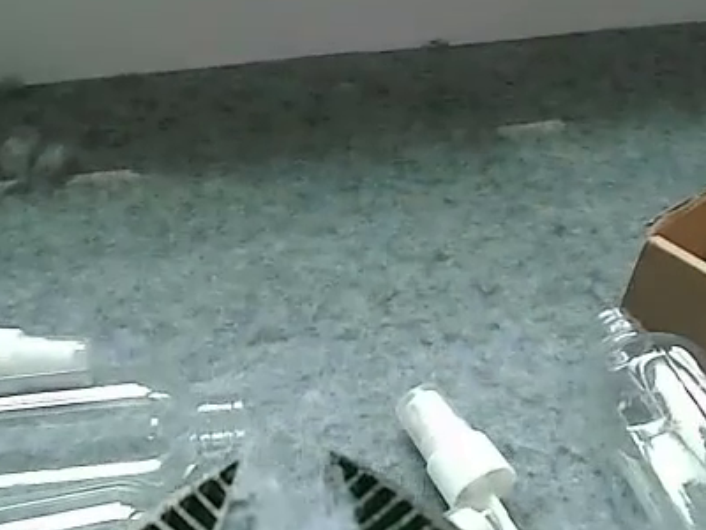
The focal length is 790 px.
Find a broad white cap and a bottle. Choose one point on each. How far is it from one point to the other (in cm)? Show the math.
Broad white cap: pixel (468, 467), depth ≈ 24.2 cm
Bottle: pixel (699, 461), depth ≈ 26.7 cm
Offset across the image ≈ 8.2 cm
Depth offset = 26.7 − 24.2 = 2.5 cm
Distance = √(offset across the image² + depth offset²) = √(8.2² + 2.5²) = 8.6 cm
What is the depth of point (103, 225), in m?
0.353
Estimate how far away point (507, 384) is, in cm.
29.0
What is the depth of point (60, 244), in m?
0.343
